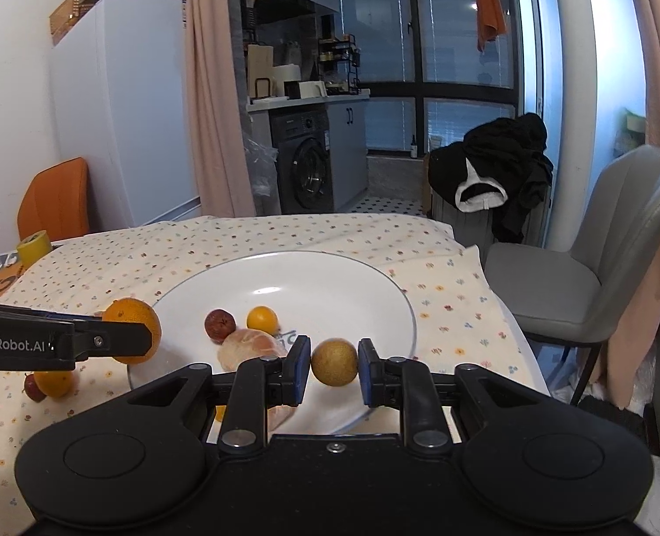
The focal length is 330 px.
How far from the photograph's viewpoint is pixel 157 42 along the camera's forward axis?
0.82 m

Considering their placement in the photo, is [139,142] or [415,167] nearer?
[139,142]

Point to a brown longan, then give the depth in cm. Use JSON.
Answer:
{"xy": [334, 361], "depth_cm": 12.8}

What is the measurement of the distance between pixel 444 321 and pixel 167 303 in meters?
0.23

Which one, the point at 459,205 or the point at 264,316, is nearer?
the point at 264,316

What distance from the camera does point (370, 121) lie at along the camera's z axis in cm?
259.5

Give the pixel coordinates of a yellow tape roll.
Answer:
(33, 251)

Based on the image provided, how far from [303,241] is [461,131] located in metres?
2.42

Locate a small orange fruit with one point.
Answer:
(52,381)

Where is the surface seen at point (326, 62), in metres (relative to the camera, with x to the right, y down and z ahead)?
(-0.041, -1.734, 2.370)

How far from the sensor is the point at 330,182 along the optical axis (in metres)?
2.13

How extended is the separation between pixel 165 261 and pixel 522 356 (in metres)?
0.42

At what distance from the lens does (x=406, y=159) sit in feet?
8.17

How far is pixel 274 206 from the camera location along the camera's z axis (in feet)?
5.39

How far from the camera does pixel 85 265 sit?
411 mm

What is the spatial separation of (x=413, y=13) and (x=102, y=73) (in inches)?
91.78

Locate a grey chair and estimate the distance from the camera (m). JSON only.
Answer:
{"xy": [588, 262], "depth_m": 0.798}

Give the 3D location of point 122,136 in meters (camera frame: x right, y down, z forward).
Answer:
(-0.669, -0.421, 0.831)

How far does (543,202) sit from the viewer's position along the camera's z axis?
91.6cm

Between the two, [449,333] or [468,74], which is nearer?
[449,333]

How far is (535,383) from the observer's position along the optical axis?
0.18 m
